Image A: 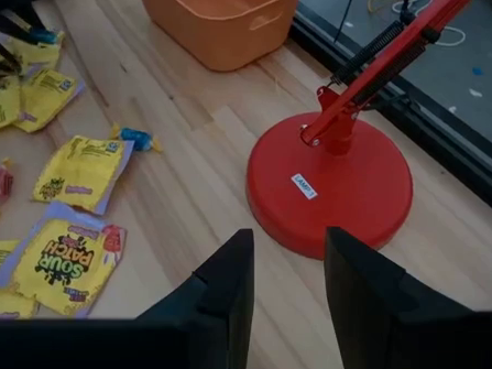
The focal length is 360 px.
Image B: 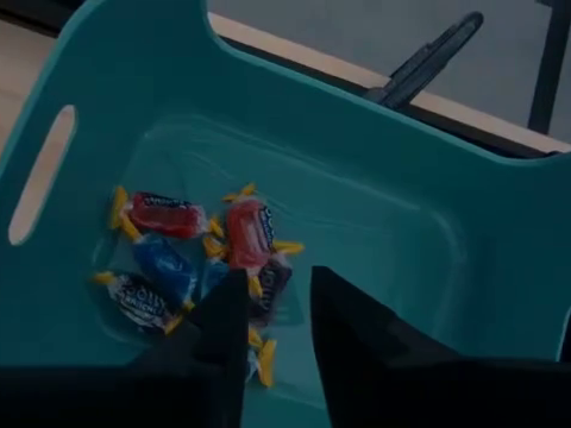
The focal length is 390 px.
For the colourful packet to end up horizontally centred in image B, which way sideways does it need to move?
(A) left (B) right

B

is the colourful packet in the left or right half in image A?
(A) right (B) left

B

